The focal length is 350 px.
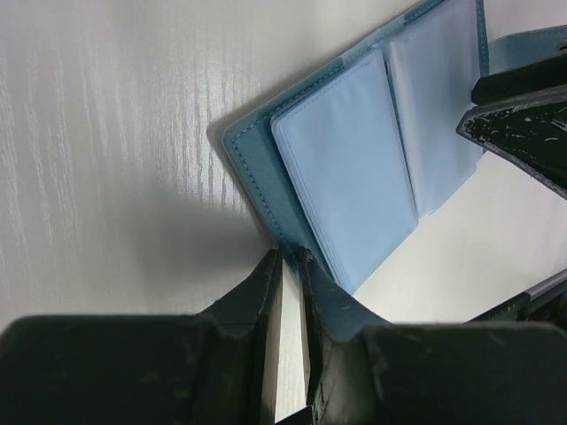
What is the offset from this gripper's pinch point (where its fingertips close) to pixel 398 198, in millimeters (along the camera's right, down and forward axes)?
(53, -26, 21)

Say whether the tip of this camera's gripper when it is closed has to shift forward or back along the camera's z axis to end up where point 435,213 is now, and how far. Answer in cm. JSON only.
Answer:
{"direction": "forward", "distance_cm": 6.6}

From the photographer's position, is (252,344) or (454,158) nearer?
(252,344)

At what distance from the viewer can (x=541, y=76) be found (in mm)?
161

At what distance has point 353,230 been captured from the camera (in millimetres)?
156

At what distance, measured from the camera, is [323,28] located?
0.13 metres

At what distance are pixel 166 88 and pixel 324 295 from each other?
0.08 metres

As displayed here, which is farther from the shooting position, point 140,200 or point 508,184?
point 508,184

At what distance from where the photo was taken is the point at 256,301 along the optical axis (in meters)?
0.09

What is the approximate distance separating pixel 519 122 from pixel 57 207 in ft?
0.57

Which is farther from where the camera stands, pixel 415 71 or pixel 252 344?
pixel 415 71

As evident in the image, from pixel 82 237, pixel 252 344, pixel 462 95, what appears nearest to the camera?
pixel 252 344

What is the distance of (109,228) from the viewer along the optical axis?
4.30 inches

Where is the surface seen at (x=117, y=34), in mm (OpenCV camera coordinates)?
(-47, -50, 95)

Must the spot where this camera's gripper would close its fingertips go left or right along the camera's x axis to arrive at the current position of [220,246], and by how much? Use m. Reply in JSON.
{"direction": "left", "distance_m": 0.027}

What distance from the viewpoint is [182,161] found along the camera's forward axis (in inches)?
4.57

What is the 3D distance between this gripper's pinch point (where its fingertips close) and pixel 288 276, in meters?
0.01

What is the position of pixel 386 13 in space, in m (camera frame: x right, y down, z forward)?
(0.042, -0.085, 0.146)

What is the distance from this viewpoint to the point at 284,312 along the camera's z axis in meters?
0.17

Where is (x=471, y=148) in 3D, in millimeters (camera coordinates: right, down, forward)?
(106, -37, 198)

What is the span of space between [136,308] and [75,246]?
0.03m

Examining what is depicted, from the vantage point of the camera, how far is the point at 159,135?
0.11 m

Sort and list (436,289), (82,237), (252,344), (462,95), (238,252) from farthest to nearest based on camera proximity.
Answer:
1. (436,289)
2. (462,95)
3. (238,252)
4. (82,237)
5. (252,344)

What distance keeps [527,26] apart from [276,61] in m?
0.18

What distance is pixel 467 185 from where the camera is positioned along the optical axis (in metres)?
0.23

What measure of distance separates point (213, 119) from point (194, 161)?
0.052 ft

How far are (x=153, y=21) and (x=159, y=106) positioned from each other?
0.078 ft
